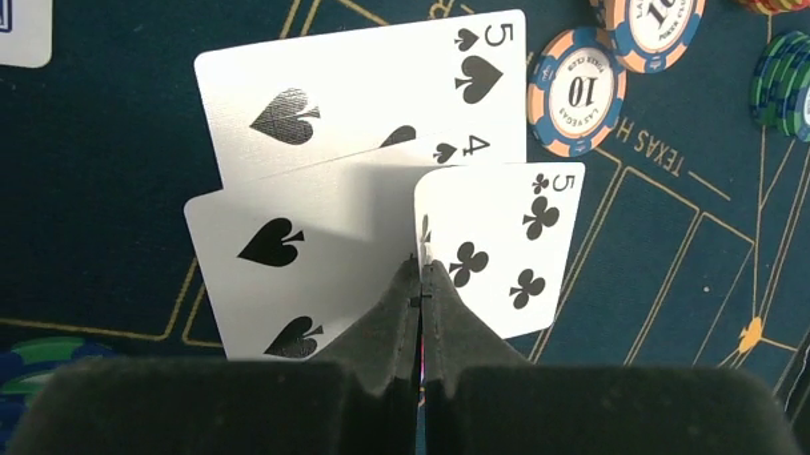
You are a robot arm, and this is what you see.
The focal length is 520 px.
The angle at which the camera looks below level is 54 deg.
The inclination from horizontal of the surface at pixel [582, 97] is 1 deg.
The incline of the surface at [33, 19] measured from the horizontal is 1 deg.
